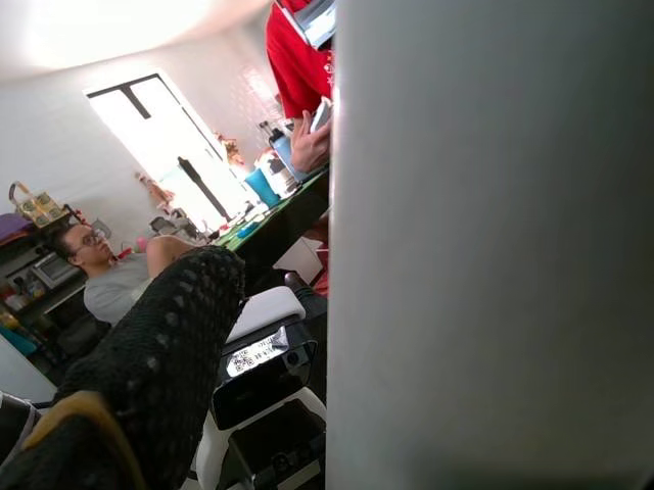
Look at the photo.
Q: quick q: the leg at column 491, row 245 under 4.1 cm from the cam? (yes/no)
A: No
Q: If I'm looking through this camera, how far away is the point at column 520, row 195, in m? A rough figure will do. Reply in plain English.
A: The estimated depth of the point at column 520, row 195 from the camera is 0.07 m.
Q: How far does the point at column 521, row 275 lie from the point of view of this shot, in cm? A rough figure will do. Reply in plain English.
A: Seen from the camera, the point at column 521, row 275 lies at a depth of 7 cm.
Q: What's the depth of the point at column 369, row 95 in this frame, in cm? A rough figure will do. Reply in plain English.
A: The camera sees the point at column 369, row 95 at a depth of 8 cm.
